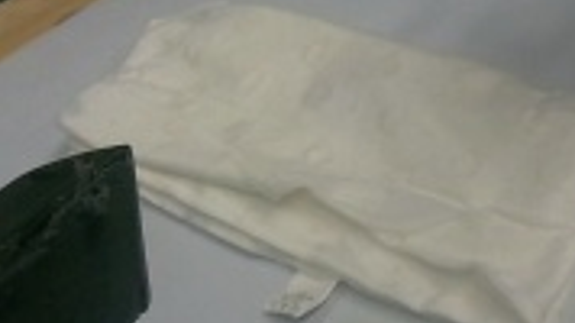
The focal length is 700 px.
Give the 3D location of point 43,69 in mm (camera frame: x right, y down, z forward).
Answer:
(-139, -54, 438)

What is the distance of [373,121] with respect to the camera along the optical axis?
326mm

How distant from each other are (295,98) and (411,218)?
0.095 m

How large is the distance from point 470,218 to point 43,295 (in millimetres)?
232

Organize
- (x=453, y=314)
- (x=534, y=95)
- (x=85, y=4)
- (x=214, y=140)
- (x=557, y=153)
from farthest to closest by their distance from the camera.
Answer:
(x=85, y=4) → (x=214, y=140) → (x=534, y=95) → (x=557, y=153) → (x=453, y=314)

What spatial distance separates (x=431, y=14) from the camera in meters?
0.421

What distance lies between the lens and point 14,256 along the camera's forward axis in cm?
6.7

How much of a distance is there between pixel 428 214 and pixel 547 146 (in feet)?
0.197

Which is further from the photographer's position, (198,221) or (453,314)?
(198,221)

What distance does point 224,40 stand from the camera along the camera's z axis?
1.261 ft

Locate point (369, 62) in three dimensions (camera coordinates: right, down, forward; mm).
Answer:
(42, -49, 349)

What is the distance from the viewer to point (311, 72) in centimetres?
35.7

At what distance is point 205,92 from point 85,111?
5.6 centimetres

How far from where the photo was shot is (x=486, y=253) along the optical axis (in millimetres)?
265

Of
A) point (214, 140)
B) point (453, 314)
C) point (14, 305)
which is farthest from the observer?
point (214, 140)

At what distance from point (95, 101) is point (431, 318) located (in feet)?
0.649

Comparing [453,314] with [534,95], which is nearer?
[453,314]

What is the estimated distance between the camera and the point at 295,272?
0.293m

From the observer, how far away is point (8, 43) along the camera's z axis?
19.95 inches

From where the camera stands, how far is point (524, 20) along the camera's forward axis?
0.402 m

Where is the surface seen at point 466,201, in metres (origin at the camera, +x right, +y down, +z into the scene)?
(0.075, 0.017, 0.286)

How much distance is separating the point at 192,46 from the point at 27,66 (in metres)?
0.116

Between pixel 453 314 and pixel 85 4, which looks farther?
pixel 85 4
